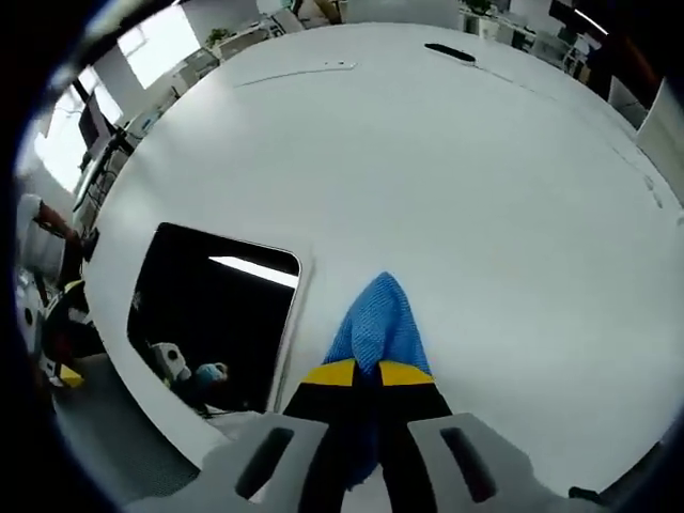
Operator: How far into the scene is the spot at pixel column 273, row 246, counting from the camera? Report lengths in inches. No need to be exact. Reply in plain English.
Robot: About 7 in from the camera.
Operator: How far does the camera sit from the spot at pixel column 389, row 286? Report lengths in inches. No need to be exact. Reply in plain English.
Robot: It's 5 in away.
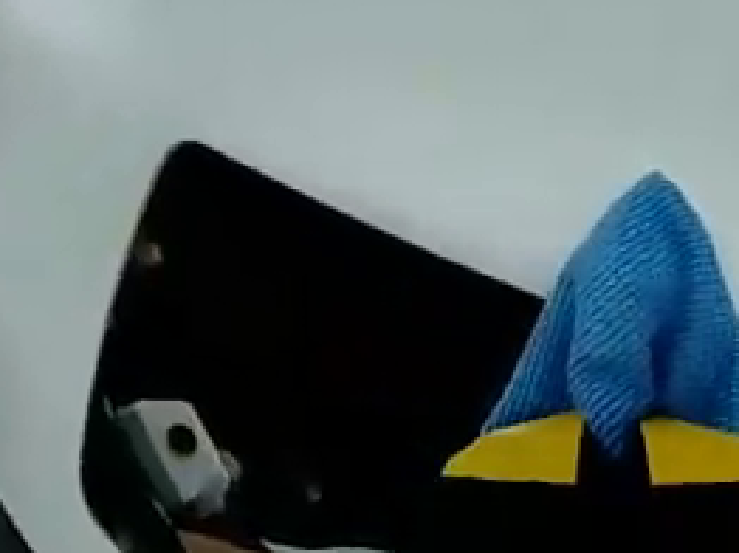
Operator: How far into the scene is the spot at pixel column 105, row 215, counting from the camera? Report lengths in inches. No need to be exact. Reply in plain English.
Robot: About 9 in from the camera.
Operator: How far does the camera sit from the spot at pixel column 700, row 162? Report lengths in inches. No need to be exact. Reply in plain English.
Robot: It's 5 in away.
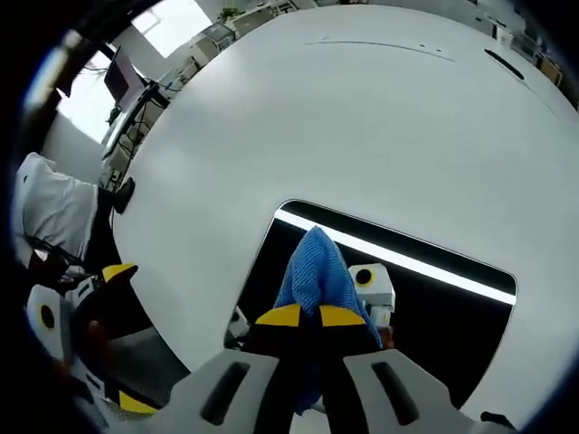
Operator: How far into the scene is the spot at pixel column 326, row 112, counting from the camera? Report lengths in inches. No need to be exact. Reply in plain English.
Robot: About 7 in from the camera.
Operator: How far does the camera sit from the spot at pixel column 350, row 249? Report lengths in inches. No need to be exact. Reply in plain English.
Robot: It's 5 in away.
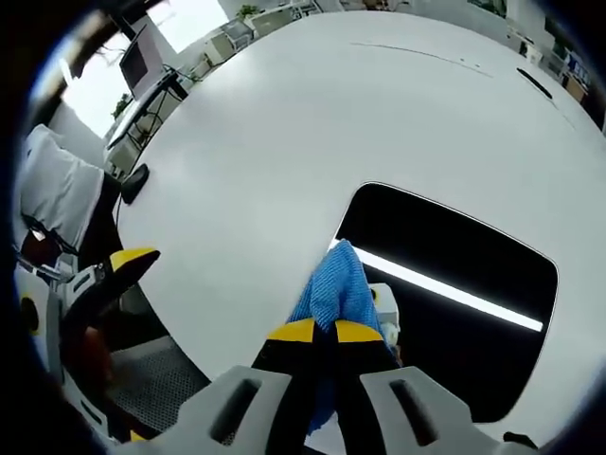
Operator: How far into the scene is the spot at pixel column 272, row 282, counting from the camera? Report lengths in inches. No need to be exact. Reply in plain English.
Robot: About 6 in from the camera.
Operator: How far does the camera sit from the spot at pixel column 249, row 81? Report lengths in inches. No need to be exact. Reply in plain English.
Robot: It's 12 in away.
